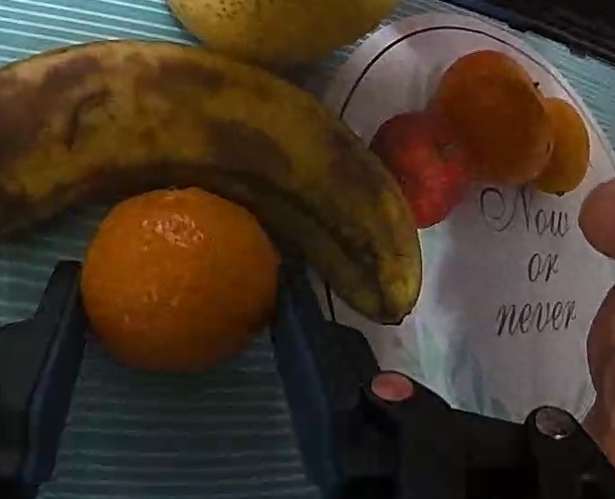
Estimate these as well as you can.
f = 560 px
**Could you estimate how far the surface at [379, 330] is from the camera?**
Approximately 16.4 cm.

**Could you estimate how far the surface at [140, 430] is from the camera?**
Approximately 12.5 cm.

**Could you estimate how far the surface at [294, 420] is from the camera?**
Approximately 9.8 cm.

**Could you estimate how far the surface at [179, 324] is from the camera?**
Approximately 10.5 cm.

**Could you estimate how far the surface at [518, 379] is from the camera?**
Approximately 19.0 cm.

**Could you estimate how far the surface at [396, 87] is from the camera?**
Approximately 18.9 cm.

